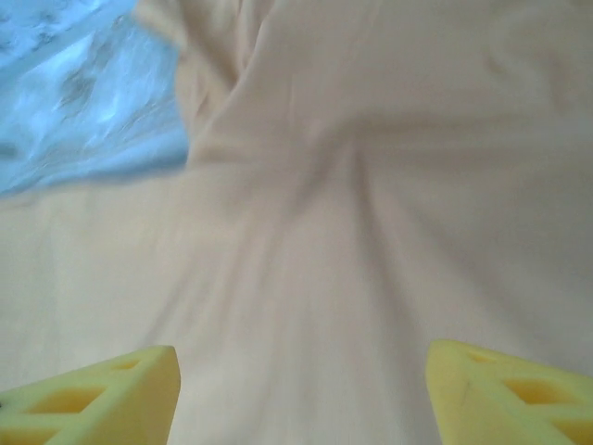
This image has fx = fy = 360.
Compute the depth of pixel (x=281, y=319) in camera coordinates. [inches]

About 6.0in.

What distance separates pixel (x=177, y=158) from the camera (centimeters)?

About 18.1cm.

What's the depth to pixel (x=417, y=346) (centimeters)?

About 13.0cm.

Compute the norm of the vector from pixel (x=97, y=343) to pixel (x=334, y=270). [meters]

About 0.144m.

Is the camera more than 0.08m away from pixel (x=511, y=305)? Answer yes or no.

Yes.

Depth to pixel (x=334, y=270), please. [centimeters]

About 14.4cm.

